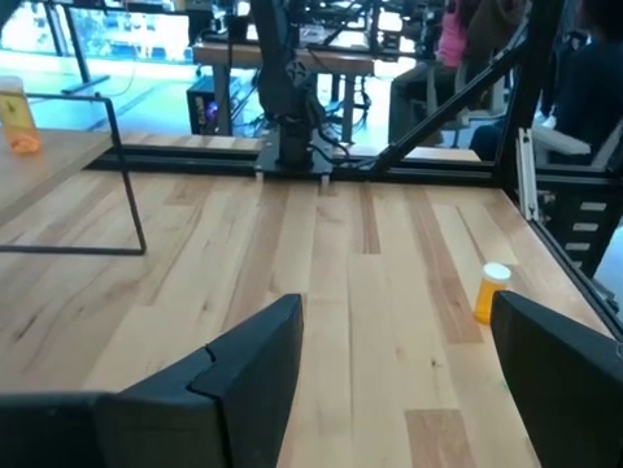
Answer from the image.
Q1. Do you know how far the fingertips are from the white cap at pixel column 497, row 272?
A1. Distance is 13.1 inches.

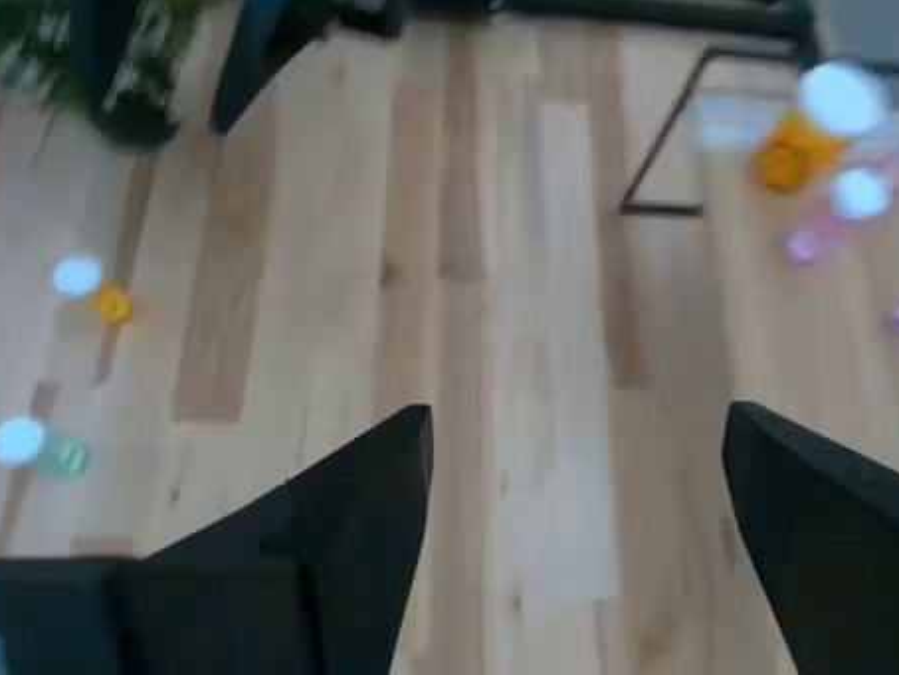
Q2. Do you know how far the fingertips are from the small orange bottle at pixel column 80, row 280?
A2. Distance is 16.0 inches.

